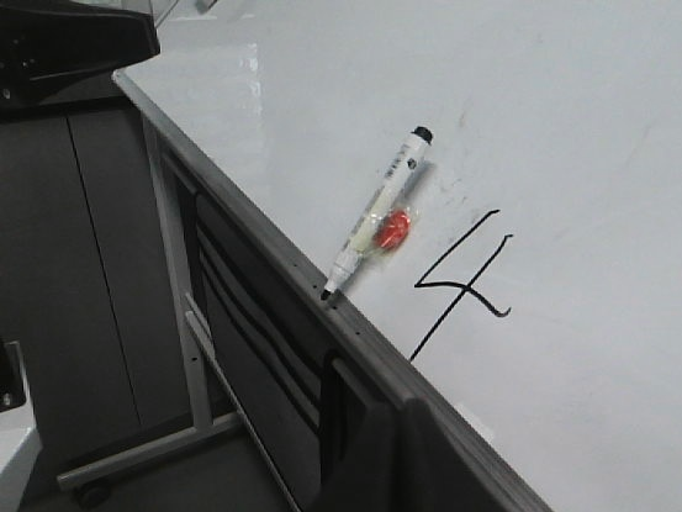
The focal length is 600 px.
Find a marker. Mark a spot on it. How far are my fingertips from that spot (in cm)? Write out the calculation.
Where the fingertips would meet: at (403, 447), depth ≈ 11.7 cm
Marker: at (410, 157), depth ≈ 38.5 cm
Forward = object depth - fingertip depth = 38.5 - 11.7 = 26.8 cm
Right of the fingertips ≈ 0.6 cm
Down from the fingertips ≈ -11.2 cm
Straight-line distance = √(forward² + right² + down²) = √(26.8² + 0.6² + (-11.2)²) = 29.1 cm
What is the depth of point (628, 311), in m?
0.29
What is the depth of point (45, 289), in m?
1.03
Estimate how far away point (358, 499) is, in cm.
7.9
